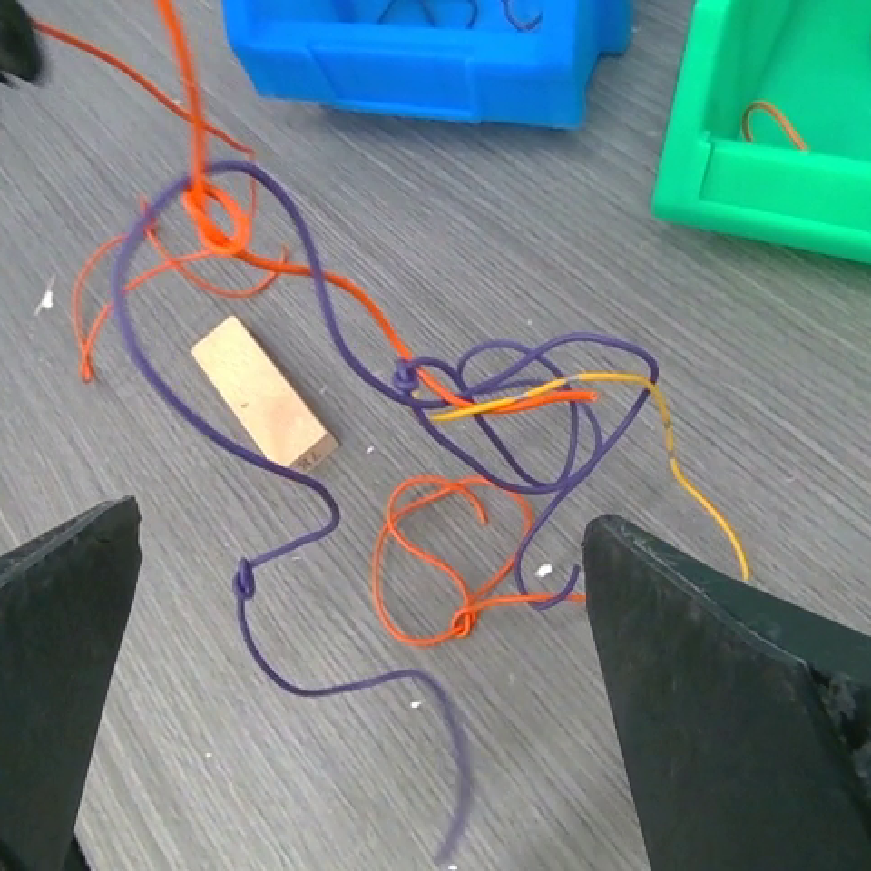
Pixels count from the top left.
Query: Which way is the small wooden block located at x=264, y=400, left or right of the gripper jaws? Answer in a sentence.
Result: With respect to the fingers, the small wooden block located at x=264, y=400 is located on the left.
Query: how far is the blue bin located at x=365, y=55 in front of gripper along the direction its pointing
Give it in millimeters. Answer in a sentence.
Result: The remaining forward travel before the fingers are even with the blue bin located at x=365, y=55 is 233 millimeters.
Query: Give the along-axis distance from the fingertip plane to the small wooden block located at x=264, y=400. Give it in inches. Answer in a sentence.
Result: Only counting the approach direction, the small wooden block located at x=264, y=400 is forward of the fingertip plane by 5.0 inches.
